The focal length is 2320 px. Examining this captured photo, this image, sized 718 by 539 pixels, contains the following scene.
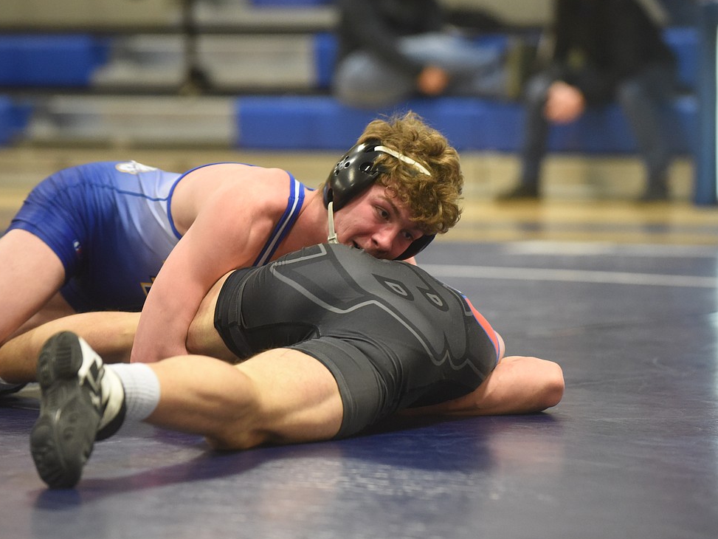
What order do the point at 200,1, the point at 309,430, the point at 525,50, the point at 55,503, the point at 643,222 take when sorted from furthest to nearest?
the point at 200,1, the point at 525,50, the point at 643,222, the point at 309,430, the point at 55,503

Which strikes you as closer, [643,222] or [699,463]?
[699,463]

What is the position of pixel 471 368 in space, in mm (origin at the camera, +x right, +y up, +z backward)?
(216, -190, -4451)

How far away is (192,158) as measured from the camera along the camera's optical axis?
16350 mm

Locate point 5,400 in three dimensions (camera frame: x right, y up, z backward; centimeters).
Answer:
(-77, -29, -504)

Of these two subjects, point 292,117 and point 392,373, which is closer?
point 392,373

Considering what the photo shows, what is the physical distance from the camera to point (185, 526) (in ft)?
10.3

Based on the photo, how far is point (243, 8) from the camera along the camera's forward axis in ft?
59.9

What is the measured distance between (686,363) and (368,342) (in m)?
1.73

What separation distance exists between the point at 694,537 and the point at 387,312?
126 cm

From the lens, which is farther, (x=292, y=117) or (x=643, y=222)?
(x=292, y=117)

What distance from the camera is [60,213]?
528cm

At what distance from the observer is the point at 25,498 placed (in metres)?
3.40

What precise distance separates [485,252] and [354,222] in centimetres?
547

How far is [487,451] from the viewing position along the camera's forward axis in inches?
159

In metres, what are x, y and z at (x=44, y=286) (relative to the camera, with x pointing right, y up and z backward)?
(-0.69, -0.04, -5.08)

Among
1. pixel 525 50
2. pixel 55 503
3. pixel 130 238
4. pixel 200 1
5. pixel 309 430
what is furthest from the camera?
pixel 200 1

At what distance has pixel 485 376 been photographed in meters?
4.57

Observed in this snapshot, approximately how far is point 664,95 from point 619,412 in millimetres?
9650

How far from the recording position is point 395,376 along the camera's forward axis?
164 inches

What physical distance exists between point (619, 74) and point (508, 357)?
936 cm

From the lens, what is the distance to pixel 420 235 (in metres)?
4.71

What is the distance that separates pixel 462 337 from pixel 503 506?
1.07 m
